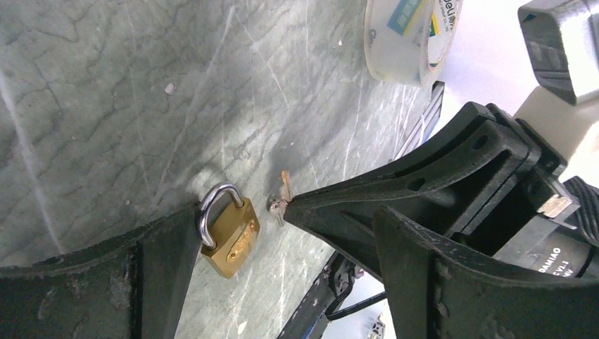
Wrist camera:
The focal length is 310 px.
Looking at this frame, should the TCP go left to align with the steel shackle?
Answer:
Yes
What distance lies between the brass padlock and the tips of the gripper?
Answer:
Roughly 35mm
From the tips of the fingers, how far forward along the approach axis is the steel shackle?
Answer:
Roughly 11mm
